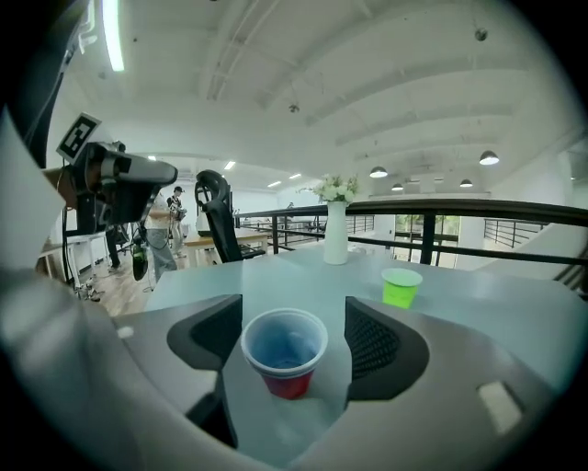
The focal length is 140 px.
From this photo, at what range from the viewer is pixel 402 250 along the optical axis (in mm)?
6282

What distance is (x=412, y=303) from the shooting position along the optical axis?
23.4 centimetres

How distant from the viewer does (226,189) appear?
0.56m

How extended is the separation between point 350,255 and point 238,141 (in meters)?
3.55

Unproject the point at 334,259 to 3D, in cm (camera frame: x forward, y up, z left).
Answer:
(51.1, -12.0, -14.8)

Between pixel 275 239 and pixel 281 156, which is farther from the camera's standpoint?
pixel 281 156

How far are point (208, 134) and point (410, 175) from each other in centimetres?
733.5

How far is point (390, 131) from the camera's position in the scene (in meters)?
3.27

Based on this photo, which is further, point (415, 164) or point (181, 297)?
point (415, 164)

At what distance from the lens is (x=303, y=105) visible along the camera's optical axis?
2785 millimetres

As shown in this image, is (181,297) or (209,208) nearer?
(181,297)

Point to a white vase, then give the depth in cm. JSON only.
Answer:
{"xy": [336, 235], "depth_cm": 51.0}

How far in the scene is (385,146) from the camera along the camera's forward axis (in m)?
4.11

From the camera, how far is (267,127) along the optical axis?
312.9 centimetres

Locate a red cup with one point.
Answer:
(286, 353)

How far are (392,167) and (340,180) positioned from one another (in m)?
6.66

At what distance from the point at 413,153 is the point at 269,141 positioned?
17.311 feet

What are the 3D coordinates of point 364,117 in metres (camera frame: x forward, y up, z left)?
(3.046, 3.139, -1.923)

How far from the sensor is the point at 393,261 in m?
0.50

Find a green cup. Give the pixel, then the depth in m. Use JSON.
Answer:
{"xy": [401, 286], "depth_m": 0.183}
